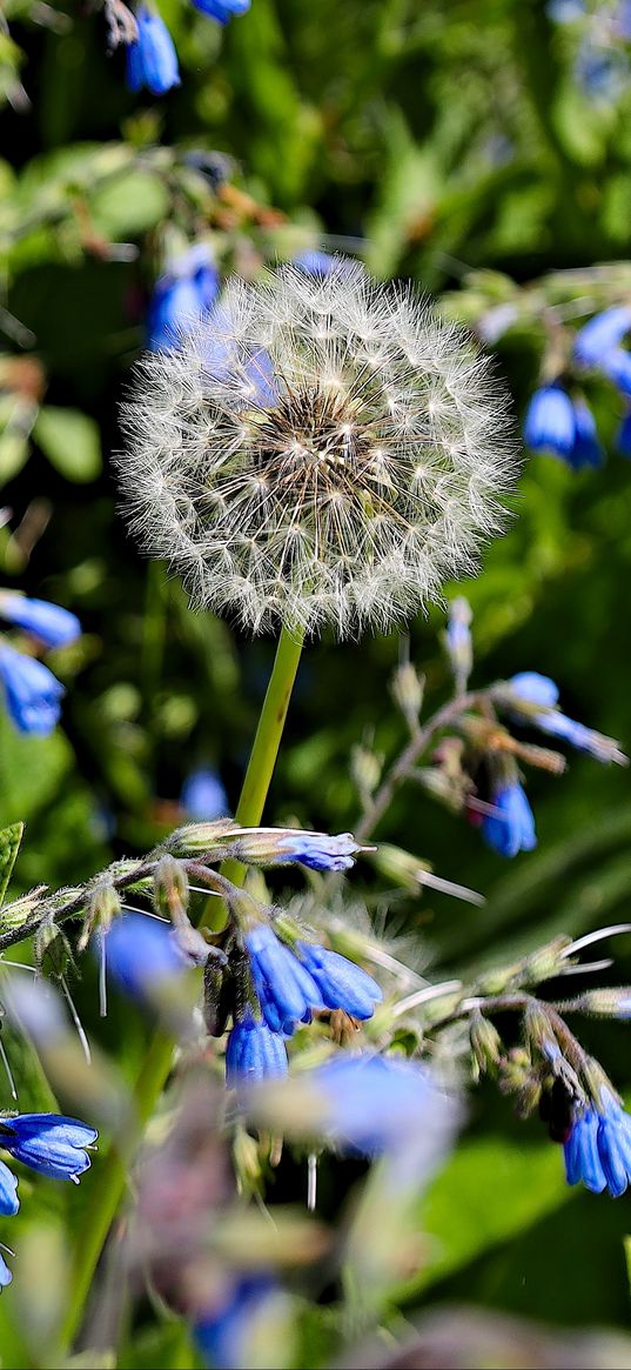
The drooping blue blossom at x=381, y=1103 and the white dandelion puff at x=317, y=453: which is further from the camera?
the white dandelion puff
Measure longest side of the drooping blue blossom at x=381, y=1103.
0.013 m
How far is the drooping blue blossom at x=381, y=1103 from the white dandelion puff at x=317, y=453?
0.107 m
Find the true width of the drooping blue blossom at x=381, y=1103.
0.009 m
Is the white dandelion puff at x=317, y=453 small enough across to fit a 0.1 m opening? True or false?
true
